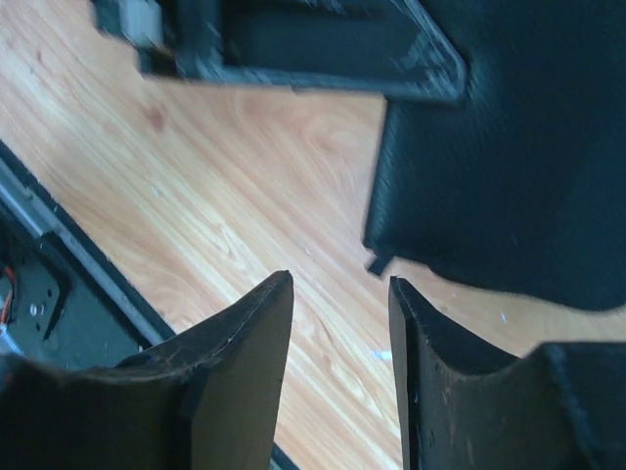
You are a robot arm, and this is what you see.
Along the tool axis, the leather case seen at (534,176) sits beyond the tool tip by 1.0 inches.
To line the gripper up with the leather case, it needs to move 2.7 inches right.
